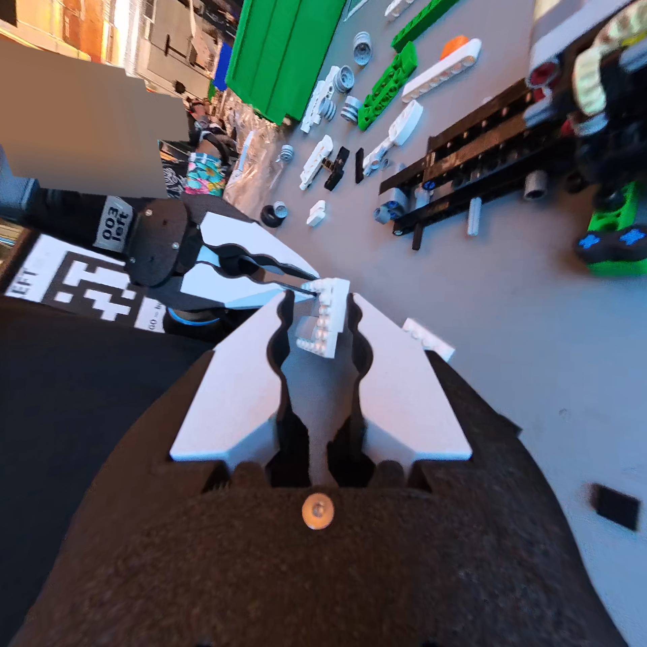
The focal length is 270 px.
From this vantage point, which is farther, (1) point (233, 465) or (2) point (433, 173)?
(2) point (433, 173)

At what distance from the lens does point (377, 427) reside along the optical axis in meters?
0.068

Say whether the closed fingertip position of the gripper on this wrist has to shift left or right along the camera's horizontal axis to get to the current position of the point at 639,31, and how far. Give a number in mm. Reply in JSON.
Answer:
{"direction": "right", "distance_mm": 66}

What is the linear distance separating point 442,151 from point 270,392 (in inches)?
5.46

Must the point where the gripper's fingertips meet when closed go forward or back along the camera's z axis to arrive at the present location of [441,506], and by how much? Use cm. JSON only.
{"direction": "back", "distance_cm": 10.2}

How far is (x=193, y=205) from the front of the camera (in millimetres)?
211

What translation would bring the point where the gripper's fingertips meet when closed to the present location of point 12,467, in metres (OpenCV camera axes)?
(-0.234, 0.124, 0.053)

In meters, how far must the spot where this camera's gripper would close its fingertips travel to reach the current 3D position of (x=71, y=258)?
0.655

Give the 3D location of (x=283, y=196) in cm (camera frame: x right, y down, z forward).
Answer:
(-6.0, -18.8, 40.2)

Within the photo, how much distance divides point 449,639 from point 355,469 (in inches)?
5.46

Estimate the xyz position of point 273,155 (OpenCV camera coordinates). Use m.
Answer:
(-0.075, -0.252, 0.407)

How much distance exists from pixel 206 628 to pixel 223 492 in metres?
0.018

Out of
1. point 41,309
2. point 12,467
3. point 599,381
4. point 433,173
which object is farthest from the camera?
point 41,309

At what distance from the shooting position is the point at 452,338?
0.130 metres

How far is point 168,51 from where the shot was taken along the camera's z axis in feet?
14.755

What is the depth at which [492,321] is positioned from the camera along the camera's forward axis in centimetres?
11.6

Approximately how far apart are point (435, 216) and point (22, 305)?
41.4cm

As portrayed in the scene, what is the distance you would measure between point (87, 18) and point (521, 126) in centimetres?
705.2

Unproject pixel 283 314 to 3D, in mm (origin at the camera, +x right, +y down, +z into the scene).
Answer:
(-18, -4, 119)

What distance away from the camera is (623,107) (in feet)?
0.206

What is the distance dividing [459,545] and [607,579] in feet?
0.238

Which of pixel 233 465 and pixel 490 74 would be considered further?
pixel 490 74

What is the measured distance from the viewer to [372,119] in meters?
0.226

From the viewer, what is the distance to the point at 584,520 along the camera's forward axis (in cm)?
8.1

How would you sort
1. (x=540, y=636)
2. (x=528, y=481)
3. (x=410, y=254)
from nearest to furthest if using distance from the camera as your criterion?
(x=540, y=636)
(x=528, y=481)
(x=410, y=254)

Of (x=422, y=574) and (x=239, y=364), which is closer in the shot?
(x=422, y=574)

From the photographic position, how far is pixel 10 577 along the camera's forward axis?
0.155 metres
